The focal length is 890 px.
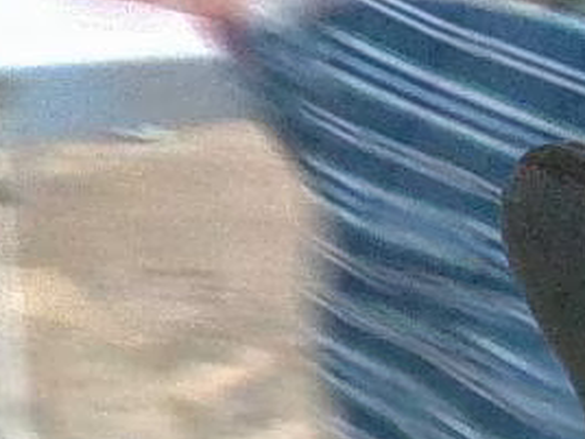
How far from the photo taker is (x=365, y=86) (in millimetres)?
278

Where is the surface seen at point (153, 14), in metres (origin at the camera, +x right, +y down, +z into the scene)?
(-0.076, -0.113, 0.476)

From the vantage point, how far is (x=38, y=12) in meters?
0.442

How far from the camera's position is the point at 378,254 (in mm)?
285

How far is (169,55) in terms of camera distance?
440 millimetres

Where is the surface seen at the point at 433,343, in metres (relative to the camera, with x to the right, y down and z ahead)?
(0.039, 0.034, 0.264)

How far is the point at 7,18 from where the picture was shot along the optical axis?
42.6cm

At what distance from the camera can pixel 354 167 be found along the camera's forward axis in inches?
11.20

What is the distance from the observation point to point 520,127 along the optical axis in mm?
249

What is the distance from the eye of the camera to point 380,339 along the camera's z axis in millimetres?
290

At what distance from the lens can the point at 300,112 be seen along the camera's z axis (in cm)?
29.3

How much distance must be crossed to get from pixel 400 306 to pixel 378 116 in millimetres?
59

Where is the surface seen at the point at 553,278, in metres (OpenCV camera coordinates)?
(0.028, 0.006, 0.100)
